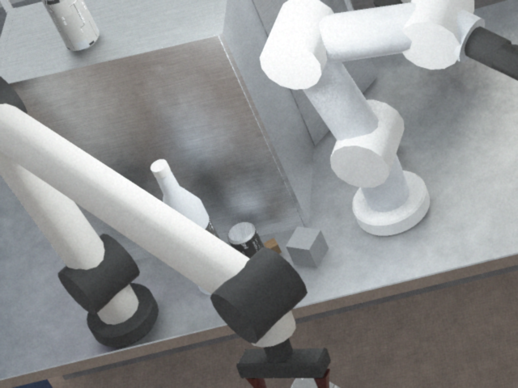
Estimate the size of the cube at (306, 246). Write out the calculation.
Physical size ~ 7.7 cm
Opposite edges: (287, 244), (327, 250)
Apparent size = sqrt((327 - 287)**2 + (250 - 244)**2) = 40 px
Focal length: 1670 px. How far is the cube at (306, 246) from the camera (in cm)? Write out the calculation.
Distance from the camera = focal length * physical size / apparent size = 1670 * 7.7 / 40 = 321.5 cm
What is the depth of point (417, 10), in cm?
279.9
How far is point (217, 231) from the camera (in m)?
3.147
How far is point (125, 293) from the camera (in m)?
3.030
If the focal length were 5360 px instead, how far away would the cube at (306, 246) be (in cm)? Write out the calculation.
Distance from the camera = focal length * physical size / apparent size = 5360 * 7.7 / 40 = 1031.8 cm
